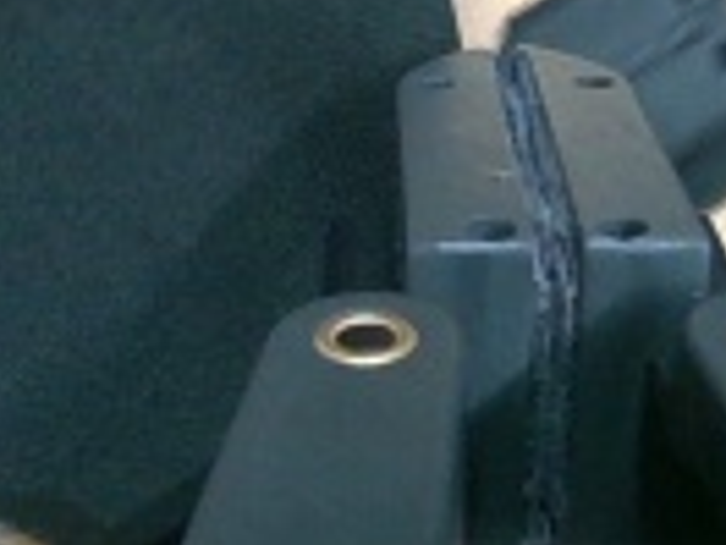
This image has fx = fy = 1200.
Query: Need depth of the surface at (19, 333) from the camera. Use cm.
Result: 12.9 centimeters or so.
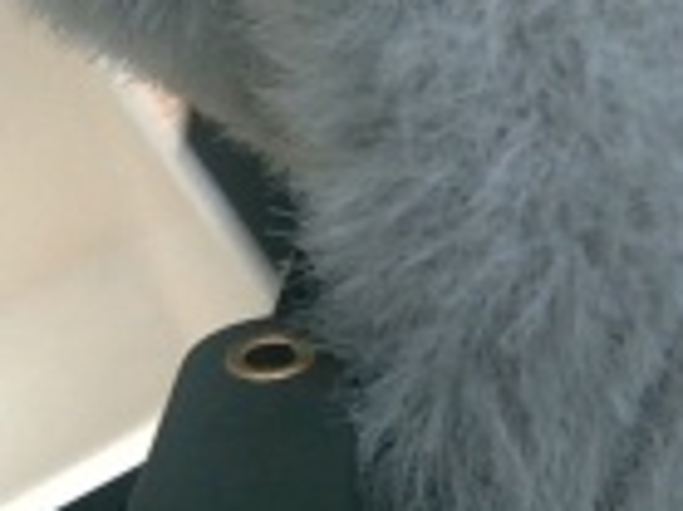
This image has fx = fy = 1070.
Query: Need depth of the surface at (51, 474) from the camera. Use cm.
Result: 33.1 centimeters or so.
